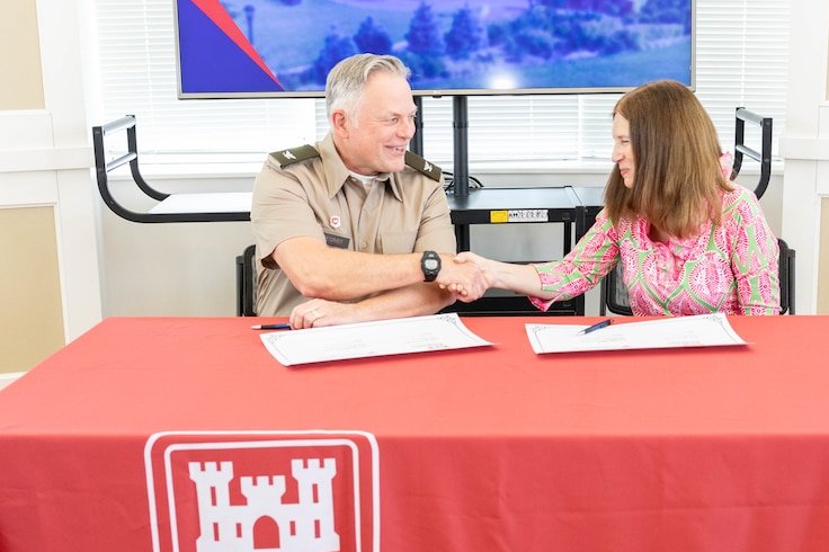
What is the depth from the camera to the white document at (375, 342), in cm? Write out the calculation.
Edges: (266, 350), (468, 329)
Actual size across the line of sight: about 33.7 cm
Apparent size = sqrt((468 - 266)^2 + (350 - 329)^2) = 203 px
Focal length: about 1130 px
Depth = focal length * actual size / apparent size = 1130 * 33.7 / 203 = 187.6 cm
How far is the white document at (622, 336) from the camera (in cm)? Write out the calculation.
Edges: (528, 337), (734, 329)
Actual size across the line of sight: about 34.6 cm
Apparent size = sqrt((734 - 528)^2 + (337 - 329)^2) = 206 px
Depth = focal length * actual size / apparent size = 1130 * 34.6 / 206 = 189.8 cm
